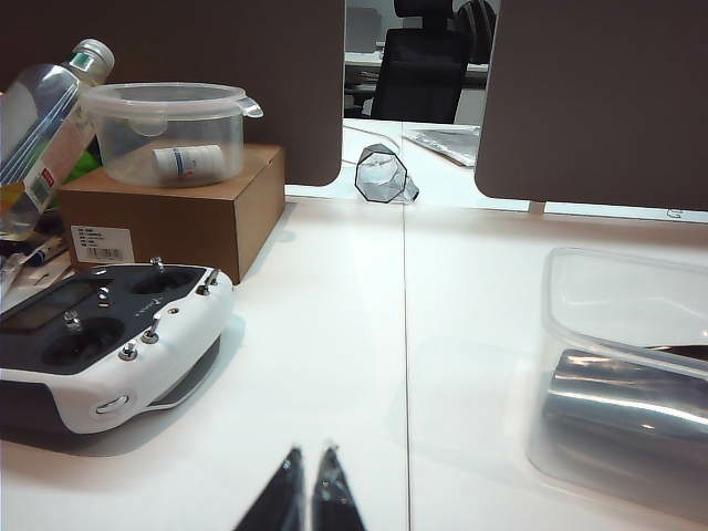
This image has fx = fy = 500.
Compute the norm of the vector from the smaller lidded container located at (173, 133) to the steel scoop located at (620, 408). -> About 16.9 inches, straight-line.
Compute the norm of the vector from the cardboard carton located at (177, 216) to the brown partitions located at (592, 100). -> About 21.2 inches, straight-line.
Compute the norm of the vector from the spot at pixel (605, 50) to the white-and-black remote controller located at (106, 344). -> About 25.5 inches, straight-line.
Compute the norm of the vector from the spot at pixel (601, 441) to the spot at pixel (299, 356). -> About 8.9 inches, straight-line.
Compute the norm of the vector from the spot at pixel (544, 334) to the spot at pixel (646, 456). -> About 5.7 inches, straight-line.
